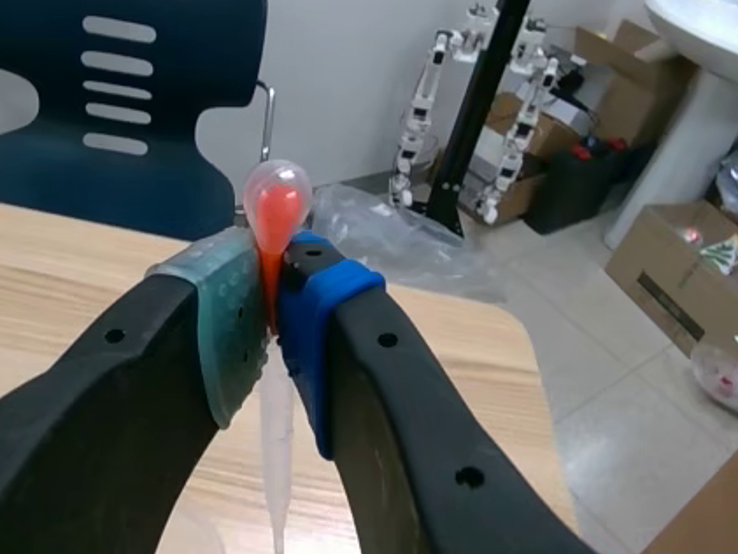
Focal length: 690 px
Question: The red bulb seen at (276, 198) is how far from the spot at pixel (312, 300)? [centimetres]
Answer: 2.5 cm

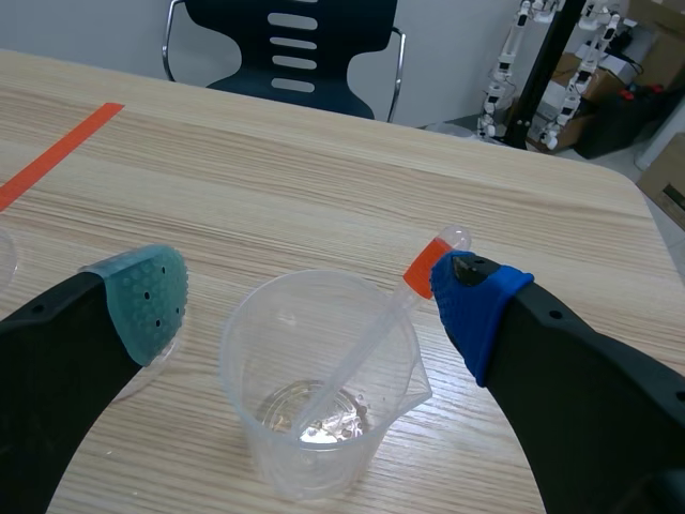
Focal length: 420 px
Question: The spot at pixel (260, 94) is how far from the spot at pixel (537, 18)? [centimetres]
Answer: 94.8 cm

